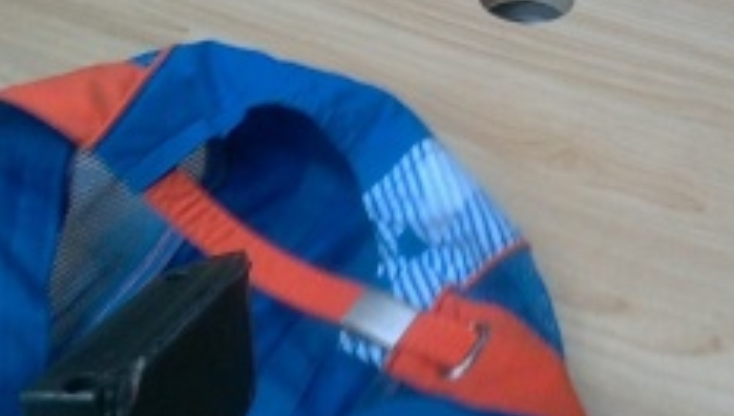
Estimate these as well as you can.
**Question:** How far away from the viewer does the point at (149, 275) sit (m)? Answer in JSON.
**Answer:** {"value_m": 0.256}

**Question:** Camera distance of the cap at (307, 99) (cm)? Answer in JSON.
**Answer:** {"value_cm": 22.2}

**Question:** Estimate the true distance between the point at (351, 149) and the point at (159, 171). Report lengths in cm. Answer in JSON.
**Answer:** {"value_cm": 6.0}

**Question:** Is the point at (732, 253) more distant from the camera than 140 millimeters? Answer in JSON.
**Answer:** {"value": true}

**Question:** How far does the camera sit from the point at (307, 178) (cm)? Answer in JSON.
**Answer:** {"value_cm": 27.1}

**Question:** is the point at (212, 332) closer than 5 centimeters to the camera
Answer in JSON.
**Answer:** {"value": false}

